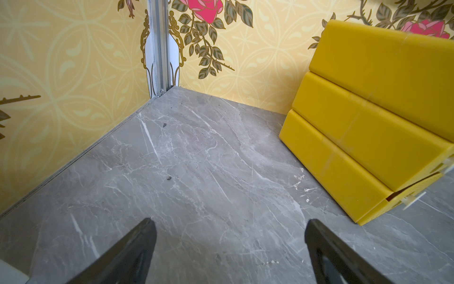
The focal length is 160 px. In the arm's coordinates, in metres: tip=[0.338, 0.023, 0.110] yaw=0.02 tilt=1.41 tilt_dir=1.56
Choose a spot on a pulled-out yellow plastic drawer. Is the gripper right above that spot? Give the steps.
Pulled-out yellow plastic drawer: at (401, 152)
Where the gripper would land: below the picture
Gap right in the picture ≈ 0.202 m
Gap up in the picture ≈ 0.092 m
Picture right, in the arm's axes = (cos(yaw), sin(yaw)) = (cos(0.02), sin(0.02)) = (1.000, 0.020)
Picture up, in the arm's axes = (-sin(yaw), cos(yaw)) = (-0.020, 1.000)
Move = gap right · picture right + gap up · picture up = 0.202 · (1.000, 0.020) + 0.092 · (-0.020, 1.000) = (0.200, 0.096) m
Goal = tip + move = (0.338, 0.023) + (0.200, 0.096) = (0.538, 0.119) m
Length of the move = √(0.200² + 0.096²) = 0.222 m
Lined up (within 0.02 m)? 0.222 ≥ 0.02, so no
